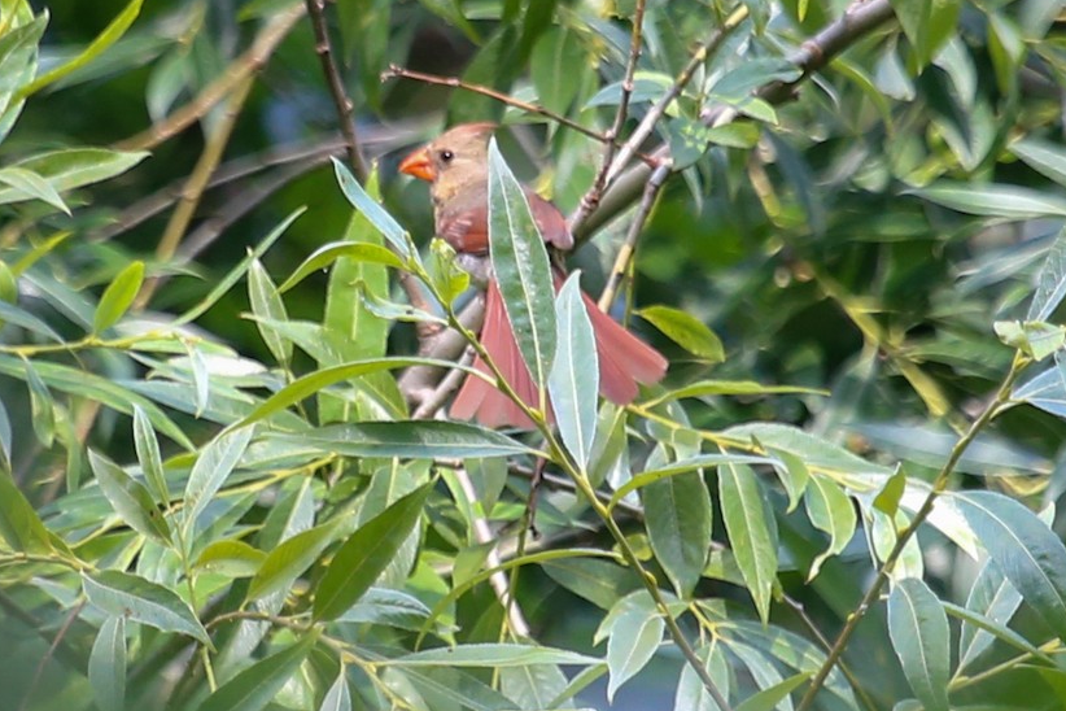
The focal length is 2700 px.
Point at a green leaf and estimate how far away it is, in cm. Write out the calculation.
Location: (521, 266)
Edge pixels: (493, 138), (544, 378)
Size in the image = sqrt((544 - 493)^2 + (378 - 138)^2) = 245 px
True size: about 9.0 cm
Depth = focal length * true size / size in the image = 2700 * 9.0 / 245 = 99.2 cm
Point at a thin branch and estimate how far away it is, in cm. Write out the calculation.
Location: (493, 96)
Edge pixels: (389, 65), (608, 136)
Size in the image = sqrt((608 - 389)^2 + (136 - 65)^2) = 230 px
True size: about 10.6 cm
Depth = focal length * true size / size in the image = 2700 * 10.6 / 230 = 124.4 cm
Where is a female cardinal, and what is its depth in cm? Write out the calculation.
Location: (497, 331)
Edge pixels: (435, 142), (617, 402)
Size in the image = sqrt((617 - 435)^2 + (402 - 142)^2) = 317 px
True size: about 16.5 cm
Depth = focal length * true size / size in the image = 2700 * 16.5 / 317 = 140.5 cm
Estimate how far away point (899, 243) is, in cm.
148.0
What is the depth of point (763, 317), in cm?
149.1
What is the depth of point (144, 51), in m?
1.507
